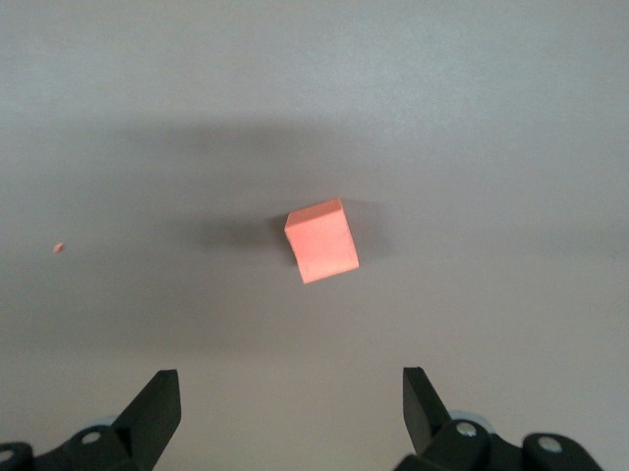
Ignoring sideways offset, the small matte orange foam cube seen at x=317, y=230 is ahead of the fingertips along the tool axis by 22.0 cm.
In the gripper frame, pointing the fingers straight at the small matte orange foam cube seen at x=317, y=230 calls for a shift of 1.4 cm to the right and 4.1 cm up.
